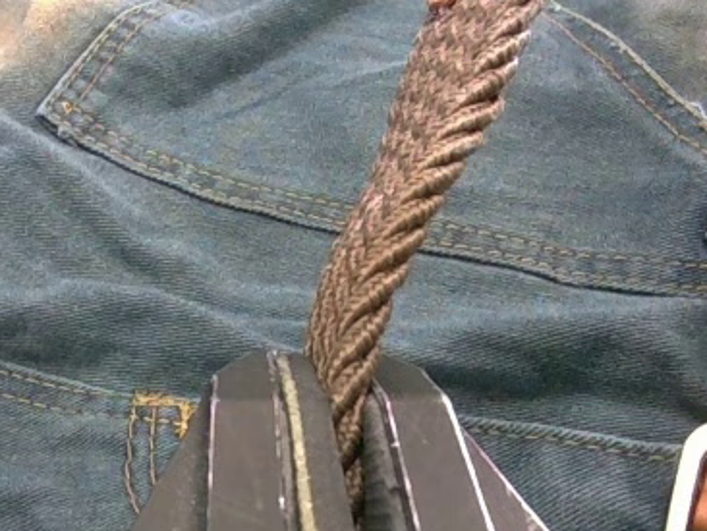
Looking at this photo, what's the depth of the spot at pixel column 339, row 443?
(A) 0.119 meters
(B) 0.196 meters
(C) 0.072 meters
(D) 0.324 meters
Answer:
(C)
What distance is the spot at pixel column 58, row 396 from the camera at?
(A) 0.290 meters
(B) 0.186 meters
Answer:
(B)
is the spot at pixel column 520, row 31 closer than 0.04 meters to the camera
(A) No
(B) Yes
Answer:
(A)
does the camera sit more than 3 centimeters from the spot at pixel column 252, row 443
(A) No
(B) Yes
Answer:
(B)
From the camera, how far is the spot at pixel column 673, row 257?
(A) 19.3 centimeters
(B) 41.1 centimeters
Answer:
(A)
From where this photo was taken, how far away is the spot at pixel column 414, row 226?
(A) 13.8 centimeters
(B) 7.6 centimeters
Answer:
(B)
